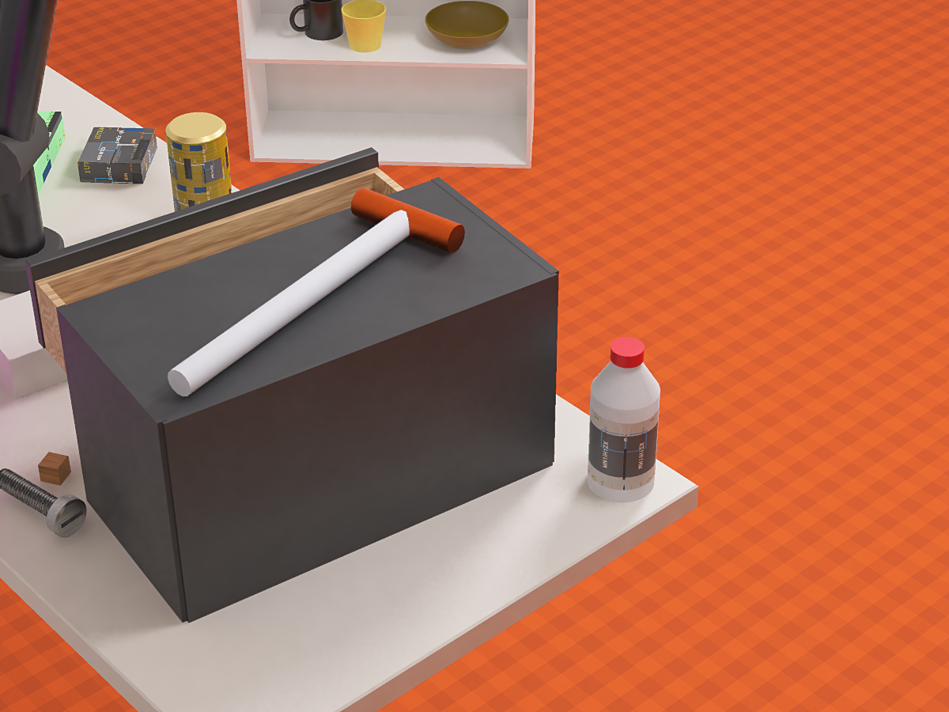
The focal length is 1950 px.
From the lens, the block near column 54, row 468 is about 182 cm away.
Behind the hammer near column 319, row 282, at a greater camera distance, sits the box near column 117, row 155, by 60 cm.
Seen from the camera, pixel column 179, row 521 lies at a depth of 161 cm.
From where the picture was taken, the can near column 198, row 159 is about 213 cm away.
